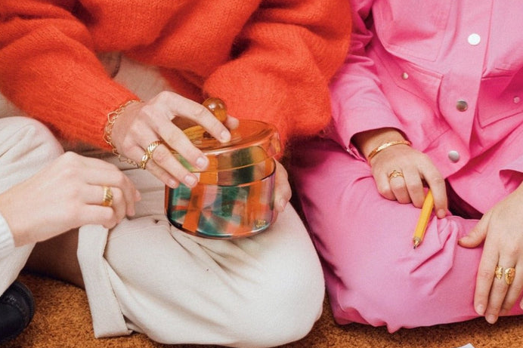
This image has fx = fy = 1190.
- Distance (the beige wide-leg trousers near [191, 266], the orange glass jar near [228, 183]): 0.5 feet
- camera range to the surface at [348, 2]: 5.2 feet
- the orange glass jar camera depth: 4.4 feet
- camera depth of the beige wide-leg trousers near [191, 266]: 4.7 feet
- the surface at [199, 137] depth: 4.4 feet
- depth reading for the surface at [518, 337]: 4.9 feet
- the surface at [470, 297] depth value: 4.8 feet
